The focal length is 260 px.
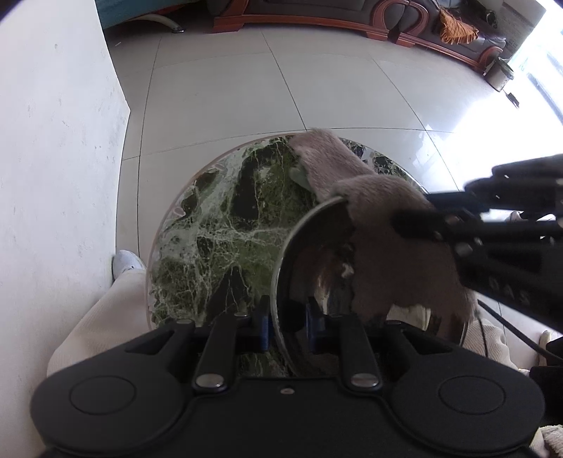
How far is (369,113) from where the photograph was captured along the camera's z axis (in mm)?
1041

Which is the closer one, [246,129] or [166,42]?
[246,129]

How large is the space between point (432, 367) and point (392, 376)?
0.02 meters

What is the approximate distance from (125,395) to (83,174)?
2.313ft

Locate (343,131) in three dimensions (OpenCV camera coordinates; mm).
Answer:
(224, -441, 971)

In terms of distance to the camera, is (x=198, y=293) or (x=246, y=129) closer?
(x=198, y=293)

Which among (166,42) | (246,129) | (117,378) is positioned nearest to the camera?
(117,378)

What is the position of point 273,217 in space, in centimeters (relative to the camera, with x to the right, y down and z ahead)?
(-1.2, -2.0, 21.7)

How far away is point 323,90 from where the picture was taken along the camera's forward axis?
1.05 meters

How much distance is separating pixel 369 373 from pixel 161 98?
1214 mm

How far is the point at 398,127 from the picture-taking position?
104.4cm

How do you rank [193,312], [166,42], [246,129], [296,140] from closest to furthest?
1. [193,312]
2. [296,140]
3. [246,129]
4. [166,42]

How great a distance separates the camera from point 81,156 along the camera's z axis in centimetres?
49.1

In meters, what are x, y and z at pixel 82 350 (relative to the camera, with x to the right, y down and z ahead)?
(-0.223, 0.118, 0.201)

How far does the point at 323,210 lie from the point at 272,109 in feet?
3.15

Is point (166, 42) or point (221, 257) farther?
point (166, 42)

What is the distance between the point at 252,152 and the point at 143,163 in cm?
75.6

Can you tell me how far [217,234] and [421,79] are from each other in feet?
5.69

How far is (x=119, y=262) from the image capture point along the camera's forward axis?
0.65 meters

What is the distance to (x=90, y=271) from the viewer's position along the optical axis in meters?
0.51

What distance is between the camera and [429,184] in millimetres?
955

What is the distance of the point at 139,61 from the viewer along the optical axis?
100.1 cm

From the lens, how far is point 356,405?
5.2 cm
